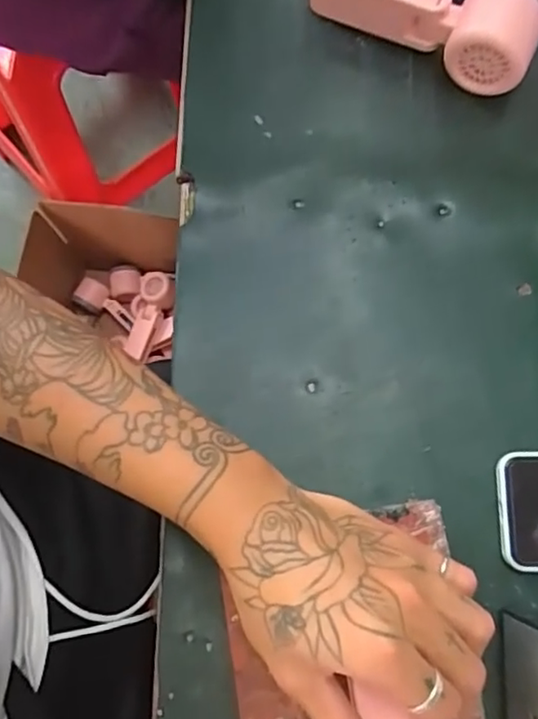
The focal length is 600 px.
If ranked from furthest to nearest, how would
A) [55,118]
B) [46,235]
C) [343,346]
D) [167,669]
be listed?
[46,235]
[55,118]
[343,346]
[167,669]

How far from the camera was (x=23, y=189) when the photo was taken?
127.5 centimetres

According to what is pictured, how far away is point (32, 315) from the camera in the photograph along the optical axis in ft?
1.132

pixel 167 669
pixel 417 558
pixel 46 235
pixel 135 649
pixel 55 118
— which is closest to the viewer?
pixel 417 558

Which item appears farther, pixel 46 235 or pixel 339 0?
pixel 46 235

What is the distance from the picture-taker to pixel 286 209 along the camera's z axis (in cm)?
43.9

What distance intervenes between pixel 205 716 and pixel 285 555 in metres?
0.146

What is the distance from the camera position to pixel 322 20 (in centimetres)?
46.3

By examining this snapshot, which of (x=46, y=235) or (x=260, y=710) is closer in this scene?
(x=260, y=710)

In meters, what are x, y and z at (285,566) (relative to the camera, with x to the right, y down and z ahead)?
(0.008, 0.100, 0.286)

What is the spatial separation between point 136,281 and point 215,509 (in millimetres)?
889

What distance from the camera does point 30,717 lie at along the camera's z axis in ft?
1.511

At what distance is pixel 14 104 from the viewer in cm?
89.2

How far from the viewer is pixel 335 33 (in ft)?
1.514

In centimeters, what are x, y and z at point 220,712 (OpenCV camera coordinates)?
(-2.9, 21.3, 35.6)

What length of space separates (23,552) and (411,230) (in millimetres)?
397

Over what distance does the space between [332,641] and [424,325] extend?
230mm

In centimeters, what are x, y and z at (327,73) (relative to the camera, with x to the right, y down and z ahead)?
(4.5, -21.5, 46.1)

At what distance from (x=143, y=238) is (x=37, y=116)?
23.9 centimetres

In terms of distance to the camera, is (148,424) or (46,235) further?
(46,235)

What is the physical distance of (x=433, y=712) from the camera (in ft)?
0.868

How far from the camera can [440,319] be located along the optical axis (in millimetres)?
419

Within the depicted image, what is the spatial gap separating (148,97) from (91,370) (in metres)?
0.981
